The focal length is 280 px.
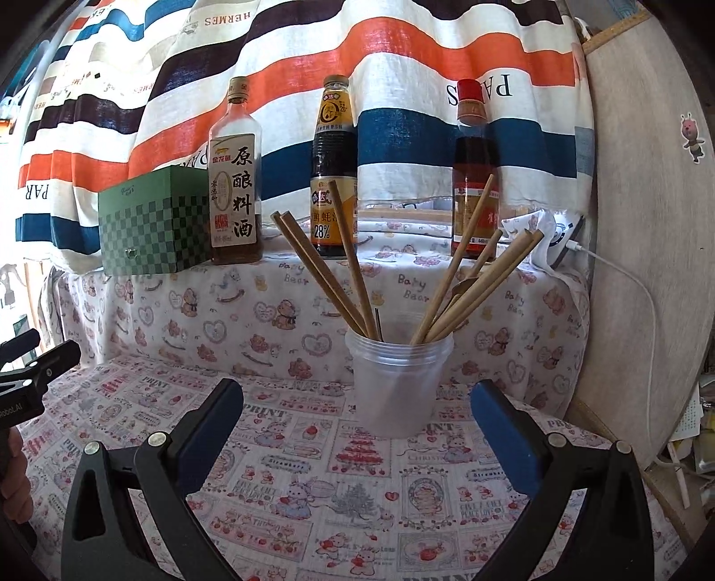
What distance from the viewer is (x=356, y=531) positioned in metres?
0.140

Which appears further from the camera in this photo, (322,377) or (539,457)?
(322,377)

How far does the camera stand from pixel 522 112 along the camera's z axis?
0.233 m

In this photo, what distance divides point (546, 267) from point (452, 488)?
0.895 feet

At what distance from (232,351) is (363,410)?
18.9cm

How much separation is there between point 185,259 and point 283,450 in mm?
253

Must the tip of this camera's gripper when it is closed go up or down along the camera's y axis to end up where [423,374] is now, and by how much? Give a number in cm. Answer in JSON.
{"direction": "down", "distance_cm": 2.4}

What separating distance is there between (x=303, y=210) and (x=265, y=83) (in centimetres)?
20.6

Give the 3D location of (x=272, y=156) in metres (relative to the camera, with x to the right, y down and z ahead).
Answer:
(-0.117, -0.200, 0.326)

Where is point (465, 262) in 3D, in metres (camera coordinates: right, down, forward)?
(0.129, -0.047, 0.306)

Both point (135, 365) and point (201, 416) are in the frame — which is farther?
point (135, 365)

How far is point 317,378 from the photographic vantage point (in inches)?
13.25

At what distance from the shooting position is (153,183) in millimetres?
243

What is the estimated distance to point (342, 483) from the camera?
0.185m

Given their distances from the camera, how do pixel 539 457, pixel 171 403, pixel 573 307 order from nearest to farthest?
pixel 539 457, pixel 171 403, pixel 573 307

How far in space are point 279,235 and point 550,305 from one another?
395 millimetres

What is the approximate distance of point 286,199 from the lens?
355 mm

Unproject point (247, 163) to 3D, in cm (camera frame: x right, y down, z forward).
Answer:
(-13.3, -16.6, 28.2)

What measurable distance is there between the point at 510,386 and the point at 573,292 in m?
0.147

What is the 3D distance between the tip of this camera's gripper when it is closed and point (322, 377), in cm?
22.0

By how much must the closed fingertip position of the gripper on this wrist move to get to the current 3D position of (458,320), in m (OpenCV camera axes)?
(0.076, -0.022, 0.072)

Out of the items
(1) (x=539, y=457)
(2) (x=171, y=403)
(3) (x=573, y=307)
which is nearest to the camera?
(1) (x=539, y=457)

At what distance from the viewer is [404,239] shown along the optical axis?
0.392m

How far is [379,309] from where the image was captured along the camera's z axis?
0.303m

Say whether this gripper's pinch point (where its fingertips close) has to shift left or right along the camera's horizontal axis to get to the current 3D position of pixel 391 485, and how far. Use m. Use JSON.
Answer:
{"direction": "right", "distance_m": 0.026}

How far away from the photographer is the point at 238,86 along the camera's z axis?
0.249 meters

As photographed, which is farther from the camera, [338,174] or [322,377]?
[322,377]
